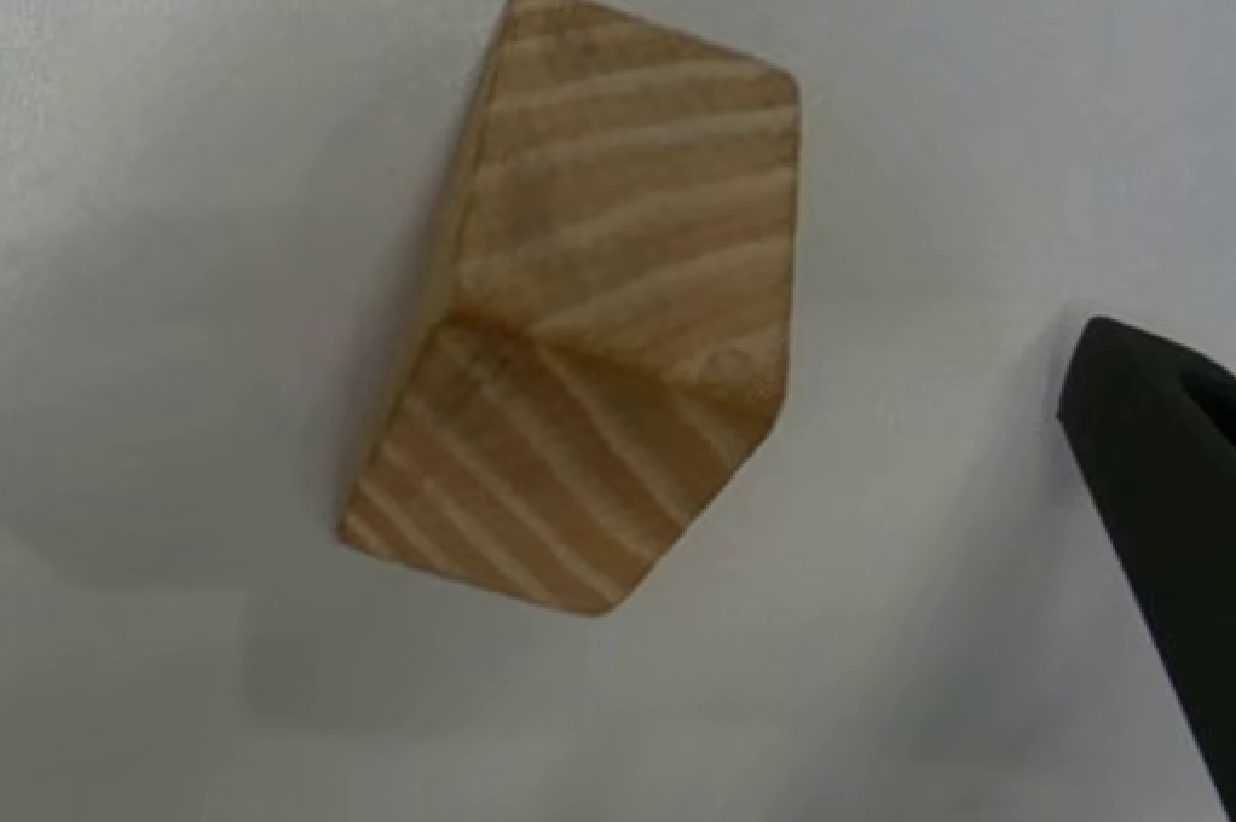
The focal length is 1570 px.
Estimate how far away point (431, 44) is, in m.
0.125
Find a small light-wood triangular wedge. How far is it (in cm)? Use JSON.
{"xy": [581, 303], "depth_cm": 10.8}
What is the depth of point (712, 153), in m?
0.119
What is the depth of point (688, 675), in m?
0.137
